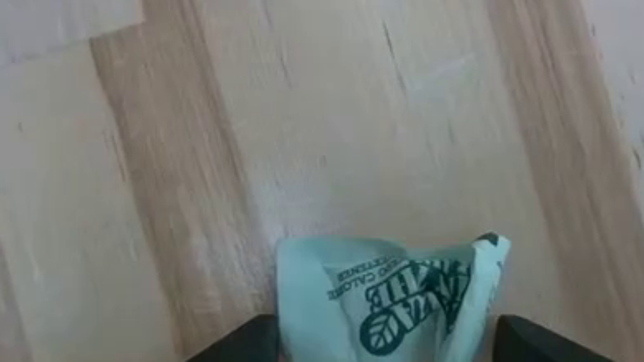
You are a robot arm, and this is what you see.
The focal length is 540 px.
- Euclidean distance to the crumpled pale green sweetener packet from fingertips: 0.5cm
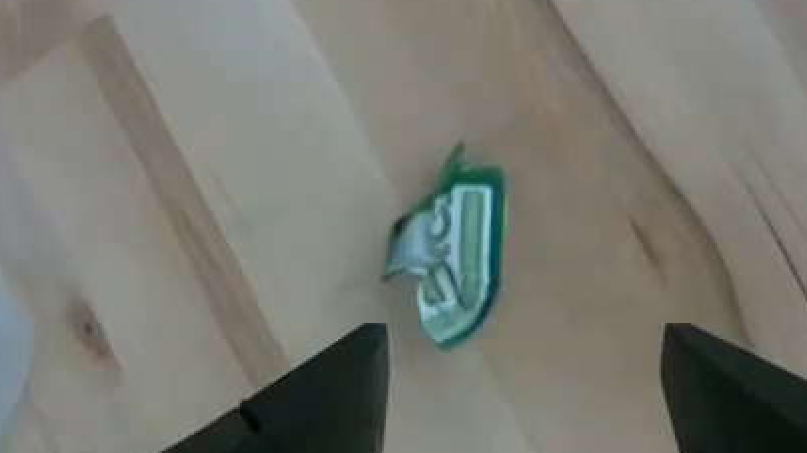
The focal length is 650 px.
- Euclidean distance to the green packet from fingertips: 3.9cm
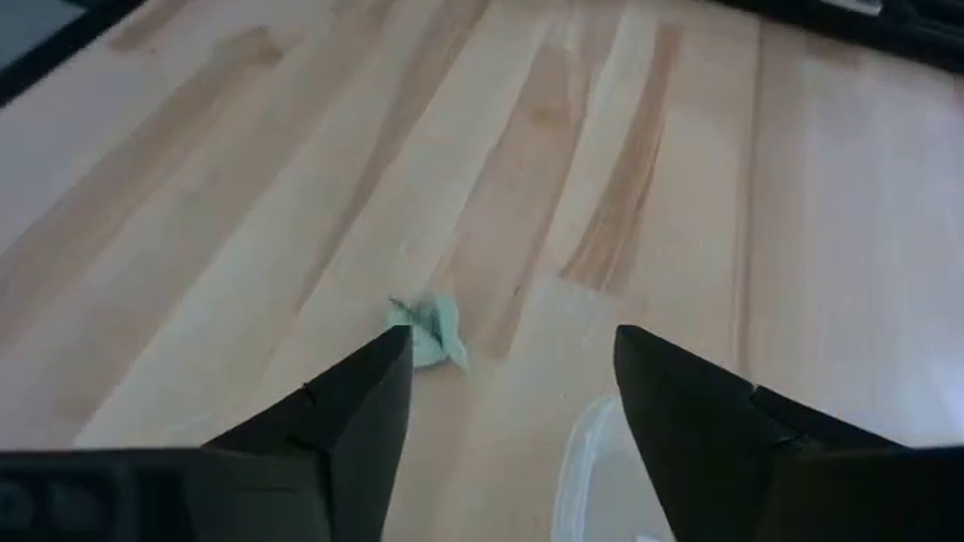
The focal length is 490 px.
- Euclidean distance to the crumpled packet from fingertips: 9.3cm
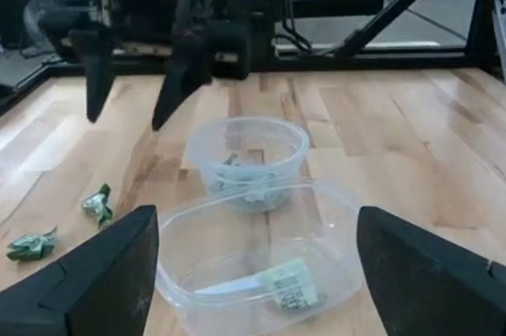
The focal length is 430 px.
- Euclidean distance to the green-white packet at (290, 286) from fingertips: 18.3cm
